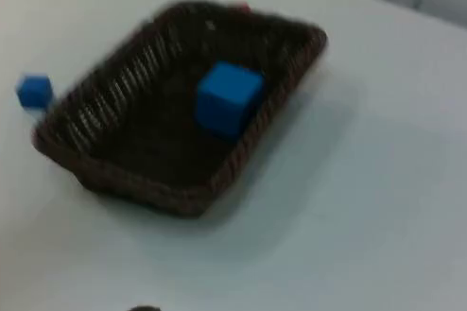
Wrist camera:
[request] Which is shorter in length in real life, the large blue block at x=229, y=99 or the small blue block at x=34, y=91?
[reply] the small blue block
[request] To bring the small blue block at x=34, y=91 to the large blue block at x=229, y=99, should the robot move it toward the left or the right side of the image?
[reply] right
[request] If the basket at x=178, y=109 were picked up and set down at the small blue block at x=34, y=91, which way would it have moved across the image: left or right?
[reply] left
